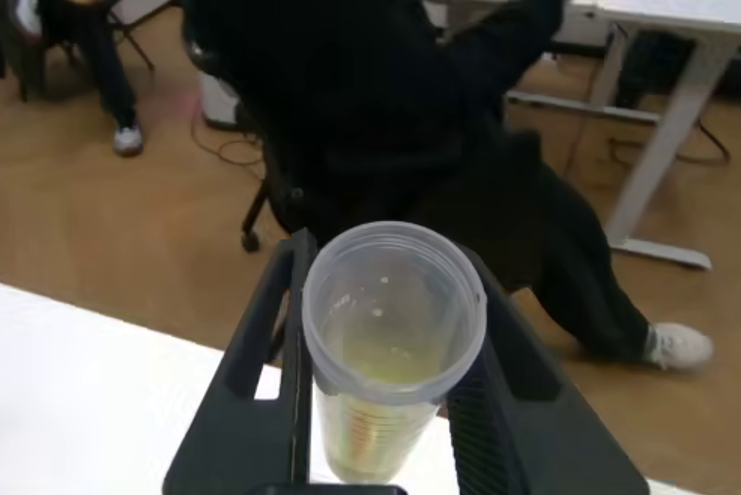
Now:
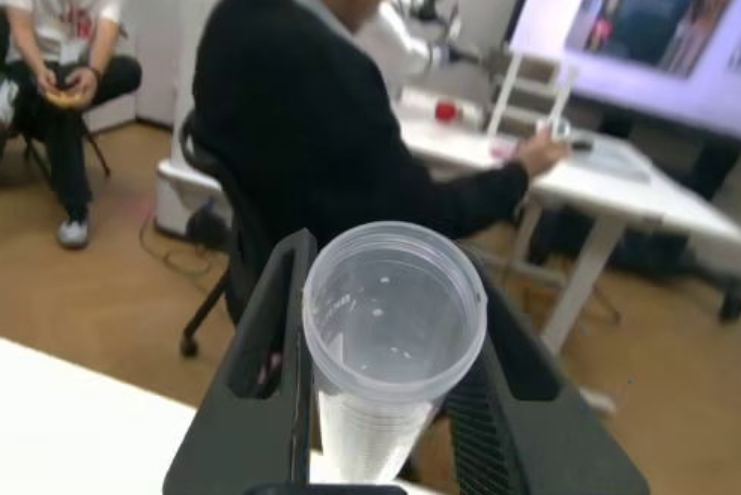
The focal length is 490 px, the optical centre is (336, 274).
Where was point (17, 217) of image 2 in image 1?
[74, 130]
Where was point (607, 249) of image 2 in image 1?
[713, 77]
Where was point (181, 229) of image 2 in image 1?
[229, 120]
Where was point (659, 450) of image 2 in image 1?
out of view
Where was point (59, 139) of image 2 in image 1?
[91, 42]
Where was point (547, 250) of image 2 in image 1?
[641, 84]
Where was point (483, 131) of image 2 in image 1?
out of view
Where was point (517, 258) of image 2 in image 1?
[601, 98]
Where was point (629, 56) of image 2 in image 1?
out of view
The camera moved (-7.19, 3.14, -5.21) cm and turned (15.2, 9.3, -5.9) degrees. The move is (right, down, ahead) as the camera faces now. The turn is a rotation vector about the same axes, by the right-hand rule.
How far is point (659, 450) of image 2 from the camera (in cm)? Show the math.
Same point in image 1: out of view, so can't triangulate
Depth by eye ≈ 154.9 cm
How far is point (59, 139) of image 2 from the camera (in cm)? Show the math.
Same point in image 1: (91, 42)
Lens distortion: small
With the camera's turn undone = (91, 42) rotated by (-15.2, -9.3, 5.9) degrees = (31, 146)
Shift in x = 31 − 59 = -28 px
Pixels from centre = 31 − 336 = -305 px
Depth = (focal length × move right − pixels from centre × move ahead) ÷ shift = (490 × (-7.19) − (-305) × (-5.21)) ÷ (-28) = (-3523.1 − 1589.05) ÷ (-28) = -5112.15 ÷ (-28) = 182.6 cm
